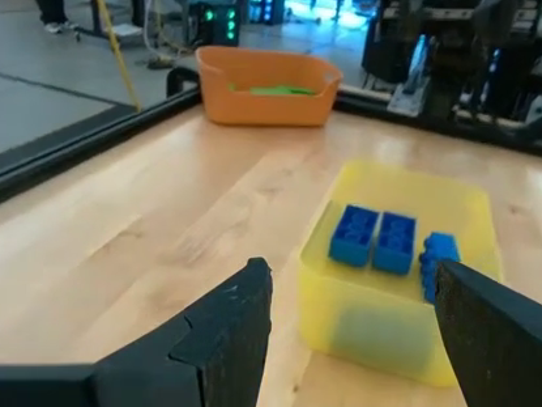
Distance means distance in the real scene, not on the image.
A straight line from the spot at pixel (x=18, y=88) to the spot at pixel (x=109, y=79) would be 65.5 cm long.
By my estimate, the spot at pixel (x=152, y=71) is 396.4 cm from the camera.
In the depth comparison of the spot at pixel (x=405, y=321) and the spot at pixel (x=482, y=229), the closer one is the spot at pixel (x=405, y=321).
The spot at pixel (x=109, y=79) and the spot at pixel (x=311, y=353) differ in depth, and the closer of them is the spot at pixel (x=311, y=353).
